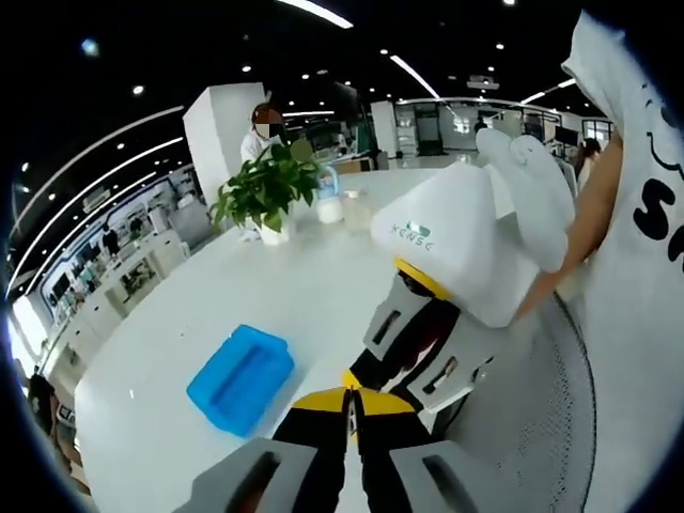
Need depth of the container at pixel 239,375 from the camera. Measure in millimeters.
~330 mm
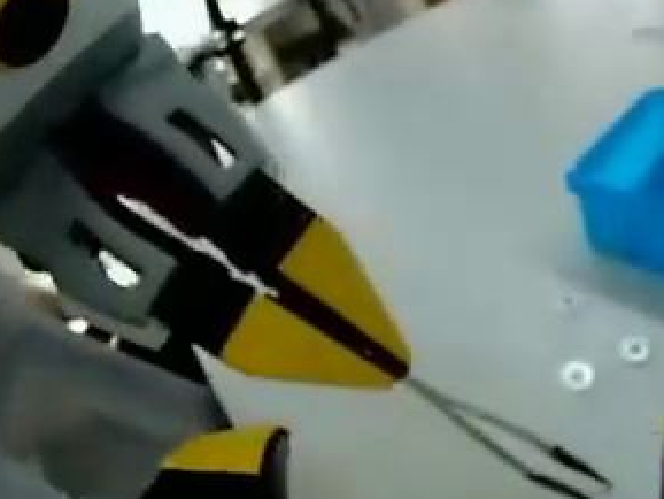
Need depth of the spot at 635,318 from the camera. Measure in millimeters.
~212 mm
